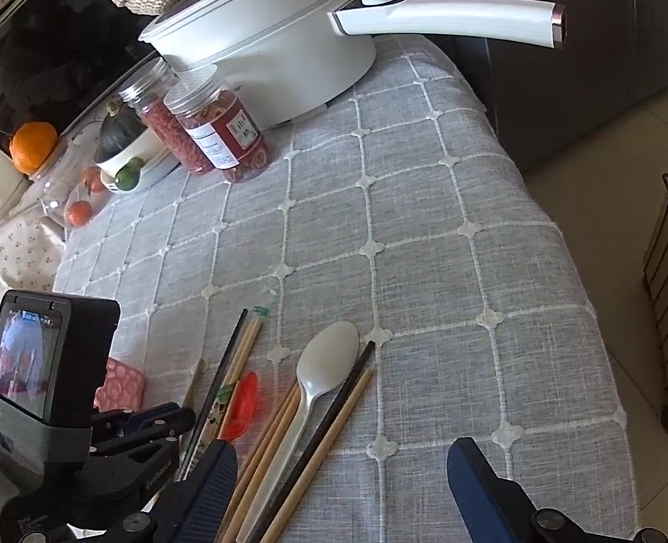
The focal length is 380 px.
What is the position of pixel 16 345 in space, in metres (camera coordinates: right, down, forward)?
(-0.148, 0.025, 0.131)

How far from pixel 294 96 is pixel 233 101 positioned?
7.0 centimetres

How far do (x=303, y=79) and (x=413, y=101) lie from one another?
110mm

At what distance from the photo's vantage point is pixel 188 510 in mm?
70

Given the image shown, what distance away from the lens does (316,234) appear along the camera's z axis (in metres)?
0.30

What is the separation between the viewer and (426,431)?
19.3 centimetres

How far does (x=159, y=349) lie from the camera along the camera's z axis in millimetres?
308

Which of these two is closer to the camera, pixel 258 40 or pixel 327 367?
pixel 327 367

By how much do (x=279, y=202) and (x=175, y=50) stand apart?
198mm

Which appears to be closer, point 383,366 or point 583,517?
point 583,517

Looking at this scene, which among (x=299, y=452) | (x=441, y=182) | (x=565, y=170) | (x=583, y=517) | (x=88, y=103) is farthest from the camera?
(x=565, y=170)

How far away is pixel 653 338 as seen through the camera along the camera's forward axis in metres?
0.40

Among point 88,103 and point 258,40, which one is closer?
point 258,40

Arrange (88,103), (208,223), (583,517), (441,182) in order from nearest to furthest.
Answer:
(583,517), (441,182), (208,223), (88,103)

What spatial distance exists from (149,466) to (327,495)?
0.340 feet

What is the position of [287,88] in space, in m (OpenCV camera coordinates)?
(-0.047, -0.188, 0.358)

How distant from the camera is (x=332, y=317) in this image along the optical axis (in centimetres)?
25.8

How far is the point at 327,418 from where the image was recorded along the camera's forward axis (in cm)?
21.6

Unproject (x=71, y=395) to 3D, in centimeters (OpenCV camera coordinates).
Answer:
(-10.6, 4.4, 12.1)

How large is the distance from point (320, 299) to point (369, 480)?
128mm

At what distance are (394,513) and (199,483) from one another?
137 millimetres

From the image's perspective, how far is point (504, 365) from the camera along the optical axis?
195 millimetres

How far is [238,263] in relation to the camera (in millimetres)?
321
